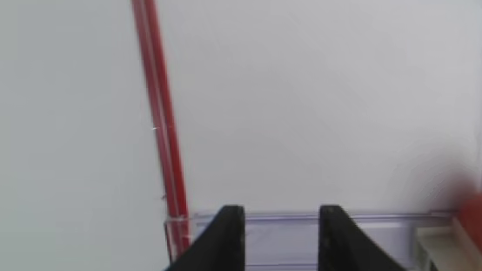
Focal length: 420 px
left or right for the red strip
left
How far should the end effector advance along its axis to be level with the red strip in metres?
0.101
